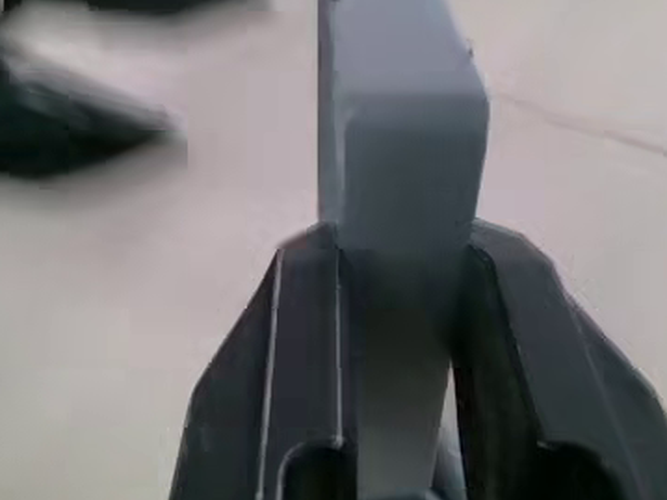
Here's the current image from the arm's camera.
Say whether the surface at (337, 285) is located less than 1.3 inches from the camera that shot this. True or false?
False.
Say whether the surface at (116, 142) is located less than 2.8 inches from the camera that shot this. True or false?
False.
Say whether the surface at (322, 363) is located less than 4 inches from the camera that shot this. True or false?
True.
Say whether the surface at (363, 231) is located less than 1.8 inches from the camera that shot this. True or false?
False.
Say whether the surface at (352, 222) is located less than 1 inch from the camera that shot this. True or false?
False.
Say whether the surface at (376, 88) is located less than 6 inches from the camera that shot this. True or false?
True.
